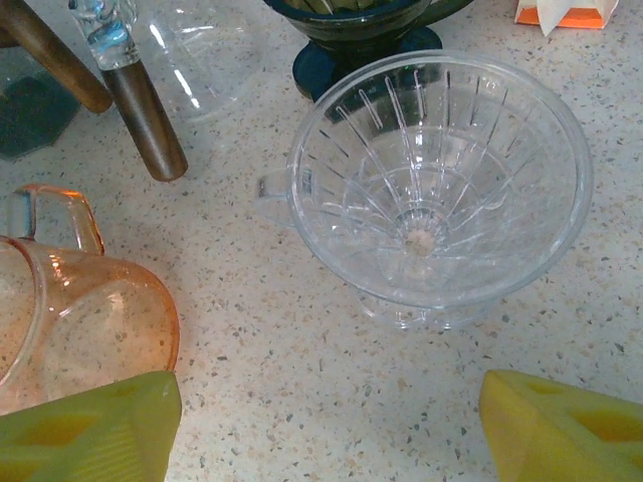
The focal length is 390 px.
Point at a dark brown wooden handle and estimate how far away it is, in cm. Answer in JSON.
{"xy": [21, 22], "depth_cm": 22.1}
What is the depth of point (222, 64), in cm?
29.5
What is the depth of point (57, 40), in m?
0.238
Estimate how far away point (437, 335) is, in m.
0.198
